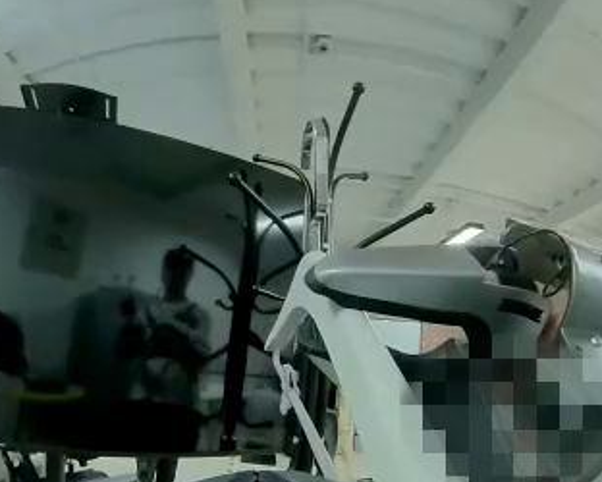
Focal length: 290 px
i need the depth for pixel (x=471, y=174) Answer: Approximately 107.9 in
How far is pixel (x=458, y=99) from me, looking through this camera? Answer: Approximately 77.4 in
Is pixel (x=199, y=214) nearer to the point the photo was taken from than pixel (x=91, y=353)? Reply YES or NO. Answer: NO
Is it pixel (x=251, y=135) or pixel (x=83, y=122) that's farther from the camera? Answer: Pixel (x=251, y=135)
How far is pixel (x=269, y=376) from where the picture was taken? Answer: Approximately 24.1 in
